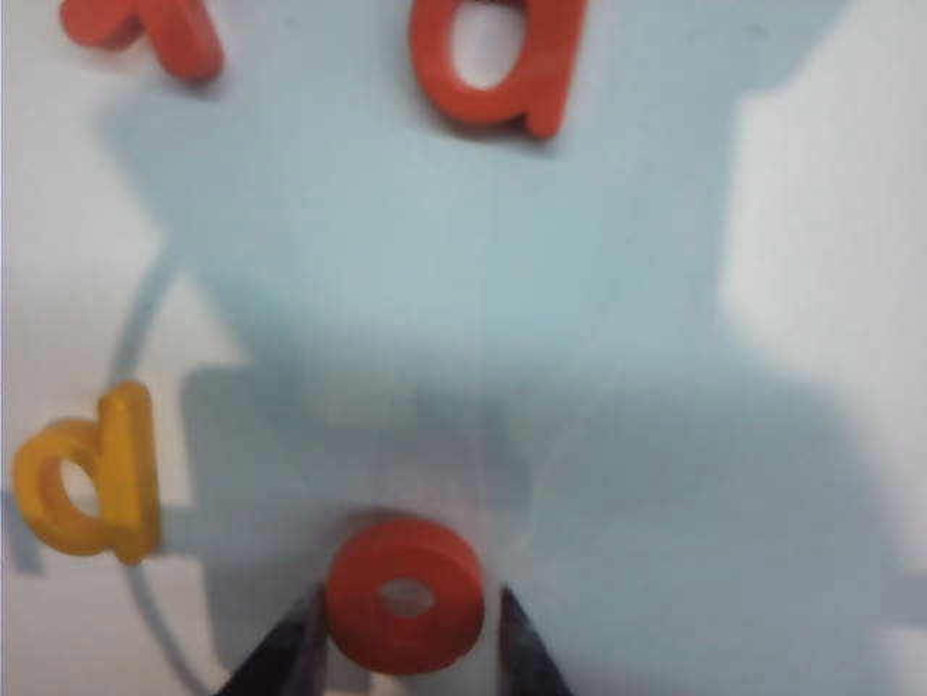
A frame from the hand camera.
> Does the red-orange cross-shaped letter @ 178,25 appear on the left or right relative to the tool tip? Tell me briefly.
Left!
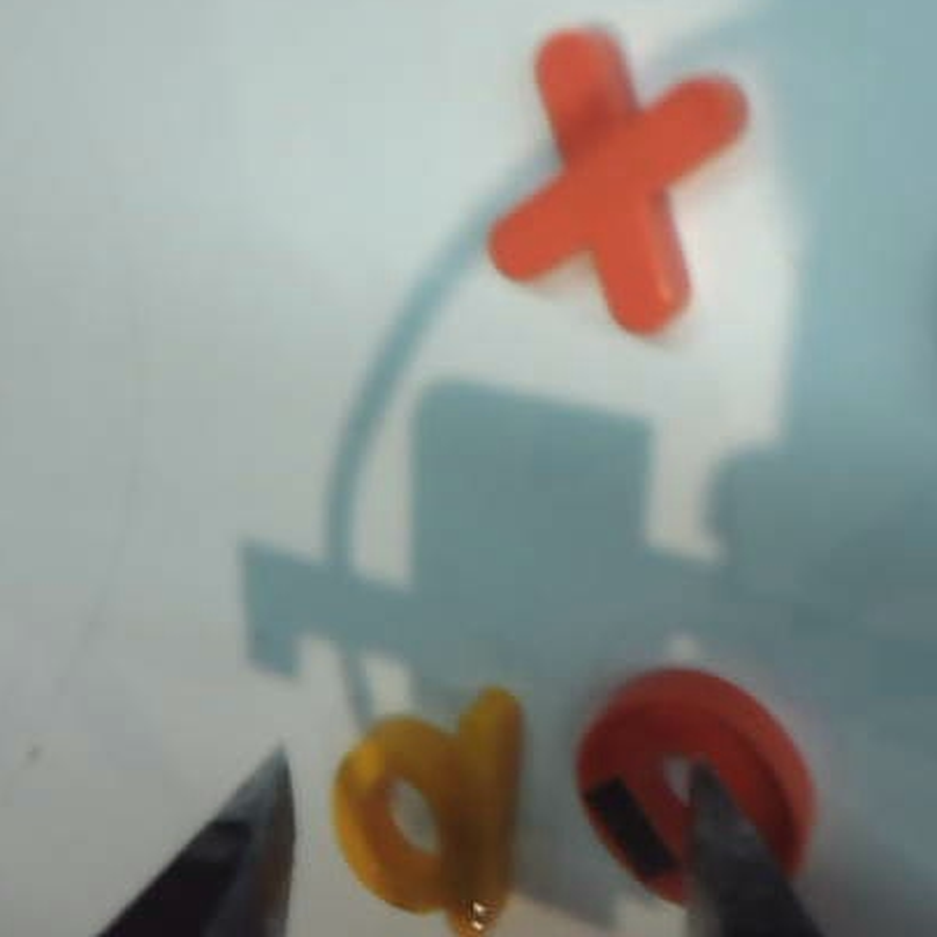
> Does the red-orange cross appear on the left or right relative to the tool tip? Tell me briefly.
Right!
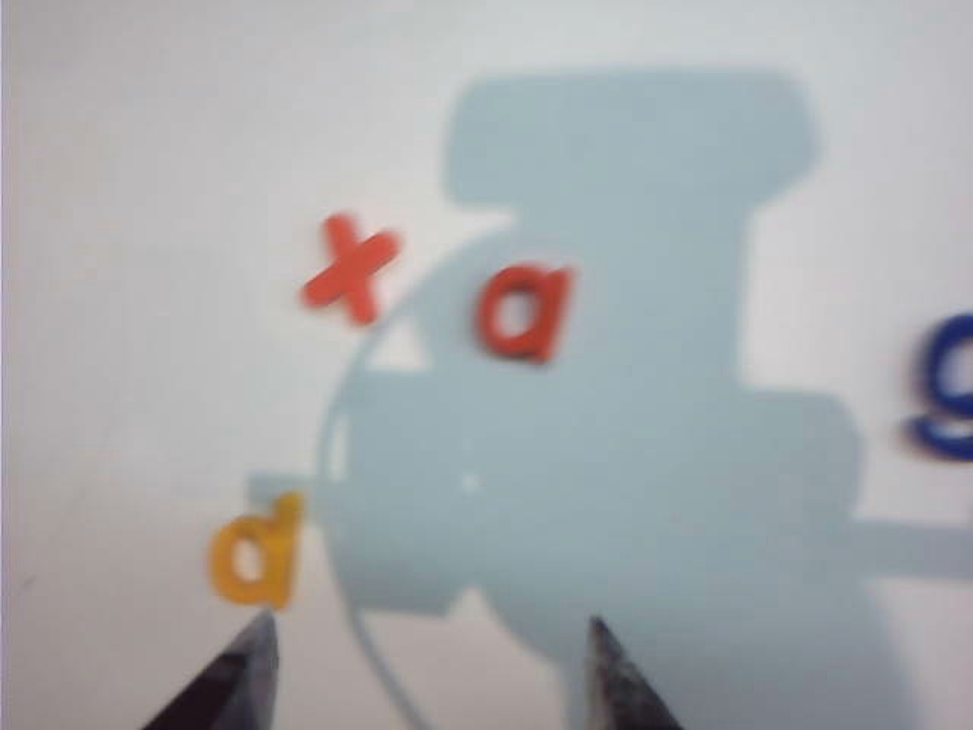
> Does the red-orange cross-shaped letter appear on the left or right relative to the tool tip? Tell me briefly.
Left!
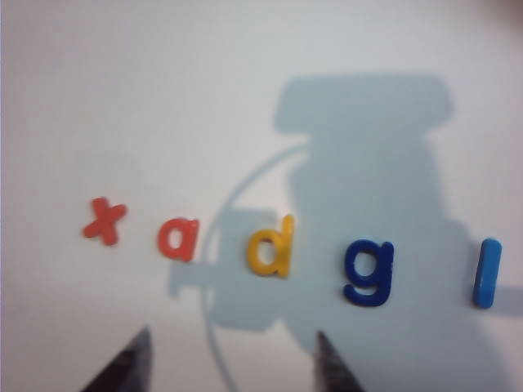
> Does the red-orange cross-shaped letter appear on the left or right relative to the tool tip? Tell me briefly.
Left!
